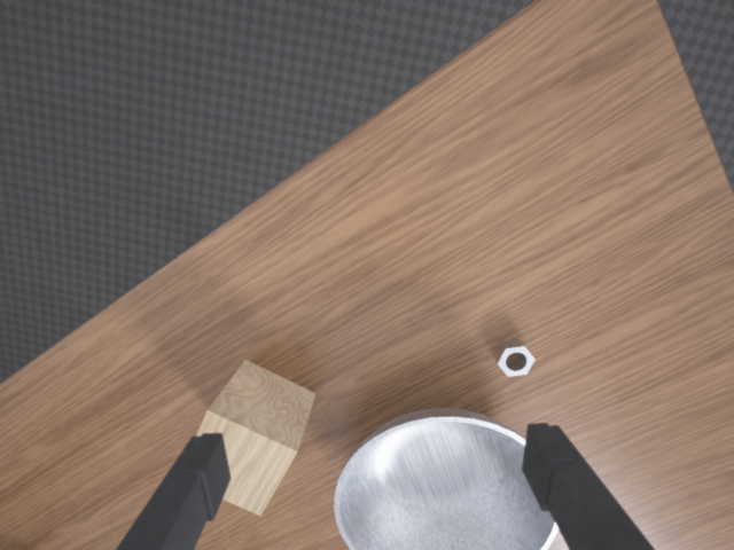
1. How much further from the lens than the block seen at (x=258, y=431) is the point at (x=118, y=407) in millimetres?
63
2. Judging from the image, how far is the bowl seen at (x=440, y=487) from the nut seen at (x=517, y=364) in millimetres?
108
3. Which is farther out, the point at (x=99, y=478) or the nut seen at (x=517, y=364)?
point at (x=99, y=478)
